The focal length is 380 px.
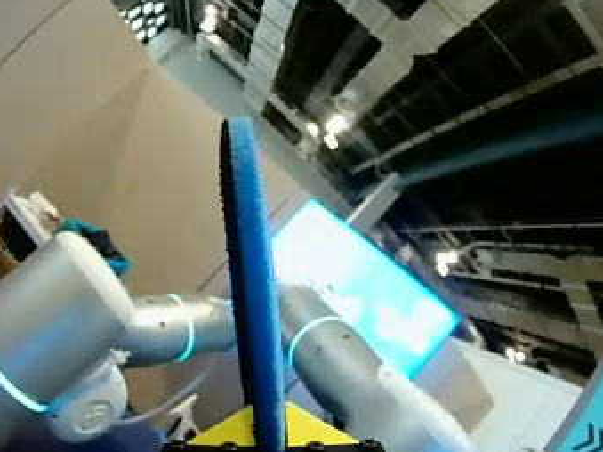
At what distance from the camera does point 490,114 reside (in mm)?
5589

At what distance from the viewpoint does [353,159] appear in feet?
31.57

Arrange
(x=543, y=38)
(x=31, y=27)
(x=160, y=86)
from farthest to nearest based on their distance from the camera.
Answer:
(x=543, y=38) → (x=160, y=86) → (x=31, y=27)

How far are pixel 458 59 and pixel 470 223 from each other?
375.1cm

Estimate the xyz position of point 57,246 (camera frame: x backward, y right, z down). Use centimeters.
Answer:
(-23.1, -17.5, 1.1)

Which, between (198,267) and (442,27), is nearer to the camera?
(198,267)

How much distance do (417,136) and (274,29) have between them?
3.71 meters

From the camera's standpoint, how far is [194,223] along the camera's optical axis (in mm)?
2282

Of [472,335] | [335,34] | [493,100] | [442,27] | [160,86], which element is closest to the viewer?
[160,86]

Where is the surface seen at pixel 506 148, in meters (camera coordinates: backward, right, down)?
(-5.411, 3.328, -1.313)

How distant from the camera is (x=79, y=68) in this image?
6.730ft

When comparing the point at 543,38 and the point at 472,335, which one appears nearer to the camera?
the point at 543,38

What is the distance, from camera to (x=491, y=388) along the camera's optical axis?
2704 mm

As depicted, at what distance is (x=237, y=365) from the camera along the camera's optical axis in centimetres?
206.5

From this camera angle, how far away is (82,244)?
0.24m

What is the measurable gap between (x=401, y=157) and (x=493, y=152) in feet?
9.12

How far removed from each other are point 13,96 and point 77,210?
917mm

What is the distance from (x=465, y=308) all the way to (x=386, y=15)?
7670mm

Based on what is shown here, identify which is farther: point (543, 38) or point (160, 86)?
point (543, 38)

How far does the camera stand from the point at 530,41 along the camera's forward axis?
4.06 meters

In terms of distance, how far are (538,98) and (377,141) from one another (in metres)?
4.20

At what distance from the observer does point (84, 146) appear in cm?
226.1

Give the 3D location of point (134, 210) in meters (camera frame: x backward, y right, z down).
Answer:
(-2.246, -1.065, -0.112)
